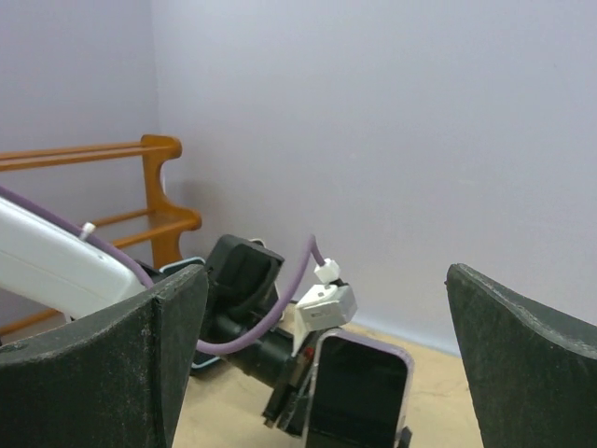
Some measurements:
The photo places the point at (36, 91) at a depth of 69.6 centimeters.
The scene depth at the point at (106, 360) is 8.5 centimeters.
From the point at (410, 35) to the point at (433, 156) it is 17.7 centimeters.
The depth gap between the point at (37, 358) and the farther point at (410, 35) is 50.6 centimeters.
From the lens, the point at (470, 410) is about 51.5 centimeters away.
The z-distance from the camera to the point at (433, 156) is 59.7 centimeters.
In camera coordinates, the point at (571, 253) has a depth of 52.7 centimeters.
